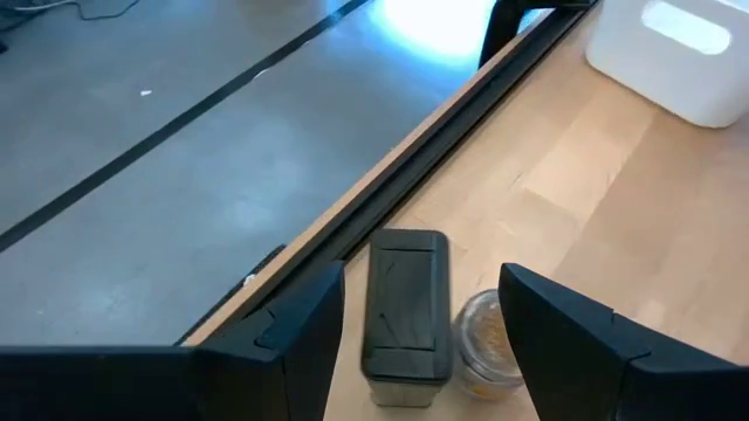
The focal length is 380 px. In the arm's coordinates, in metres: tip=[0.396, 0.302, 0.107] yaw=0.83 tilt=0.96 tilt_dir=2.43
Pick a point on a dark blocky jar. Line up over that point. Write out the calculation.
Dark blocky jar: at (406, 306)
Spot straight below the gripper: (411, 316)
Error right in the picture ≈ -0.001 m
Error up in the picture ≈ 0.004 m
Picture right, in the arm's axes = (cos(yaw), sin(yaw)) = (cos(0.83), sin(0.83)) = (0.675, 0.738)
Picture up, in the arm's axes = (-sin(yaw), cos(yaw)) = (-0.738, 0.675)
Move = error right × picture right + error up × picture up = -0.001 × (0.675, 0.738) + 0.004 × (-0.738, 0.675) = (-0.004, 0.002) m
New position = tip + move = (0.396, 0.302) + (-0.004, 0.002) = (0.392, 0.304) m
Length of the move = √((-0.004)² + 0.002²) = 0.004 m
Already lined up (within 0.02 m)? 0.004 < 0.02, so yes
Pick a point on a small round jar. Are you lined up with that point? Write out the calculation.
Small round jar: at (486, 344)
Spot straight below the gripper: (411, 316)
Error right in the picture ≈ 0.033 m
Error up in the picture ≈ 0.000 m
Picture right, in the arm's axes = (cos(yaw), sin(yaw)) = (cos(0.83), sin(0.83)) = (0.675, 0.738)
Picture up, in the arm's axes = (-sin(yaw), cos(yaw)) = (-0.738, 0.675)
Move = error right × picture right + error up × picture up = 0.033 × (0.675, 0.738) + 0.000 × (-0.738, 0.675) = (0.022, 0.024) m
New position = tip + move = (0.396, 0.302) + (0.022, 0.024) = (0.418, 0.326) m
Length of the move = √(0.022² + 0.024²) = 0.033 m
Lined up (within 0.02 m)? 0.033 ≥ 0.02, so no
